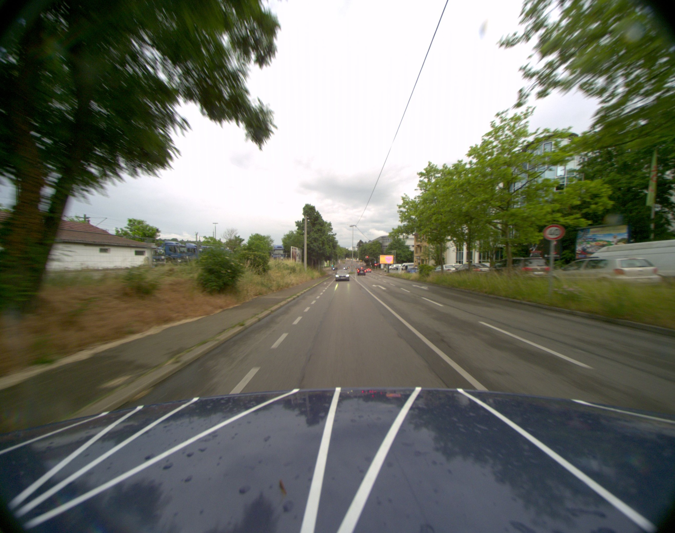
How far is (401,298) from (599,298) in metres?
7.52

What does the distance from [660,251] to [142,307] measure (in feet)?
75.0

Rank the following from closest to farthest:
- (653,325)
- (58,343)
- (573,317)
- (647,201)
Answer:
(58,343) → (653,325) → (573,317) → (647,201)

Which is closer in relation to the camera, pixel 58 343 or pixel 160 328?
pixel 58 343

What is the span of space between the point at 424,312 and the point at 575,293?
5.26m

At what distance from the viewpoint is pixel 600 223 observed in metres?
19.1

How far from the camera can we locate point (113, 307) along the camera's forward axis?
601 cm

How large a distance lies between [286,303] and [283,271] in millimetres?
12722

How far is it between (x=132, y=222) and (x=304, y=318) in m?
39.2

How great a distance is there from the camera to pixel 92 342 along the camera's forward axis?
4.48 metres

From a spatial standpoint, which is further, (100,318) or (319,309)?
(319,309)

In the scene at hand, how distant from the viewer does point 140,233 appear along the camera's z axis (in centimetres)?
3303

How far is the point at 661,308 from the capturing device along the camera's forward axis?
618cm

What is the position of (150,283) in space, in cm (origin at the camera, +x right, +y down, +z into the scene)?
(-554, 43, 697)

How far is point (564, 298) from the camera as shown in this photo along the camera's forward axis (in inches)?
338

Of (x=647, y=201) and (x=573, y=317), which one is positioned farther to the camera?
(x=647, y=201)

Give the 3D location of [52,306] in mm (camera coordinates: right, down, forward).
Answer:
(-5990, 776, 4965)

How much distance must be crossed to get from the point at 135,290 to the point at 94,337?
8.34 feet

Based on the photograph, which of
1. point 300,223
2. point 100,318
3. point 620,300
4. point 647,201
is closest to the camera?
point 100,318

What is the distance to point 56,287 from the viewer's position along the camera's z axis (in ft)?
17.9

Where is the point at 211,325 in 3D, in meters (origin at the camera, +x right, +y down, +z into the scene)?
(-3.71, 1.62, 6.89)

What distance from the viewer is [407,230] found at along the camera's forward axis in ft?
73.8

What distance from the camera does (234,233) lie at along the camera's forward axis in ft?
205
